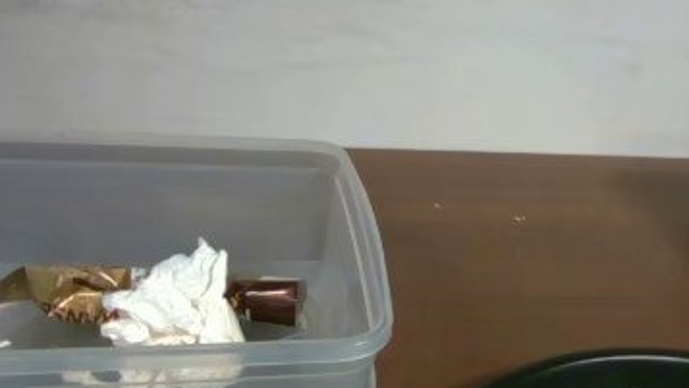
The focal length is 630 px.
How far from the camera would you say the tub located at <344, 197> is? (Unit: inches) Approximately 12.6 in.
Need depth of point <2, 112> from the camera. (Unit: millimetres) Approximately 594 mm.
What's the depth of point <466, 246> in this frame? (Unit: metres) Approximately 0.486 m.
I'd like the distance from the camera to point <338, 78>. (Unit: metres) Approximately 0.612 m.
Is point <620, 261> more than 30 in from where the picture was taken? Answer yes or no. No.
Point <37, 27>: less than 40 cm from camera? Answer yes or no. No.
